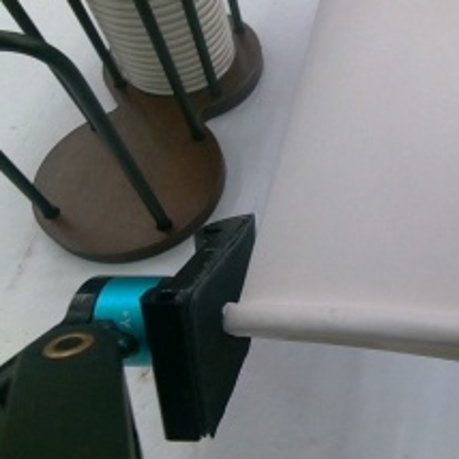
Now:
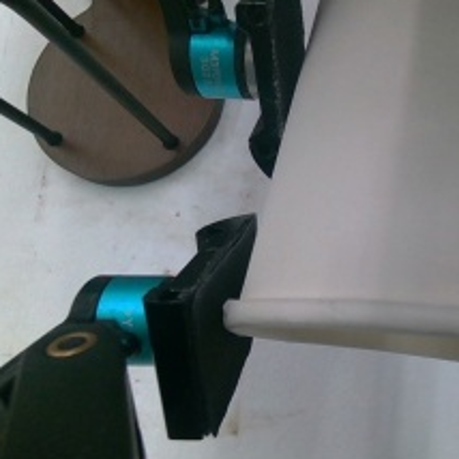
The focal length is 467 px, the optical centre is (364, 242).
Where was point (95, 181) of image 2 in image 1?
[81, 254]
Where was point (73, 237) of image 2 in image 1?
[44, 307]
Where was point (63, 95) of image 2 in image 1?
[71, 176]
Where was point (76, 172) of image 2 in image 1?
[64, 244]
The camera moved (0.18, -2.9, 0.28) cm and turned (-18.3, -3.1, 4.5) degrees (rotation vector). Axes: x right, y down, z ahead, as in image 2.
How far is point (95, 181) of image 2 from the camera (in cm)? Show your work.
Same point in image 1: (81, 254)
Lens distortion: small
With the camera's turn undone = (81, 254) rotated by (18.3, 3.1, -4.5) degrees = (101, 125)
Disparity in y = 125 − 181 = -56 px
Pixels from centre = 125 − 242 = -117 px
Depth = (focal length × move down − pixels from centre × move ahead) / disparity = (467 × (-2.9) − (-117) × 0.28) / (-56) = (-1354.3 − (-32.76)) / (-56) = -1321.54 / (-56) = 23.6 cm
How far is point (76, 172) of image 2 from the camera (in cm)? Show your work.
Same point in image 1: (64, 244)
Lens distortion: small
With the camera's turn undone = (64, 244) rotated by (18.3, 3.1, -4.5) degrees = (82, 116)
Disparity in y = 116 − 172 = -56 px
Pixels from centre = 116 − 242 = -126 px
Depth = (focal length × move down − pixels from centre × move ahead) / disparity = (467 × (-2.9) − (-126) × 0.28) / (-56) = (-1354.3 − (-35.28)) / (-56) = -1319.02 / (-56) = 23.6 cm
